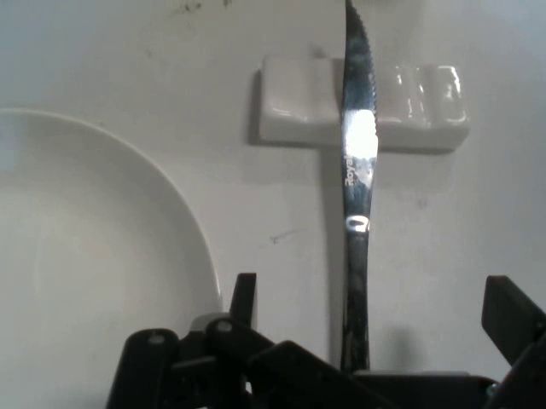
> For the log: distance between the spot at pixel (x=127, y=208) and the spot at pixel (x=102, y=162) in millimetres?
Looks like 23 mm.
> Determine whether the spot at pixel (x=102, y=162) is located at a distance greater than 400 mm from the camera. Reply YES or NO.
NO.
> How far apart are the spot at pixel (x=21, y=72) and the spot at pixel (x=156, y=357) in real space, point to point in millimetres?
Just about 211 mm.
> Guess how far the spot at pixel (x=472, y=316) is from the lens. Report lengths in millimetres.
It's roughly 248 mm from the lens.
> farther from camera: the spot at pixel (x=156, y=357) than the spot at pixel (x=127, y=208)? Reply YES or NO.
NO.
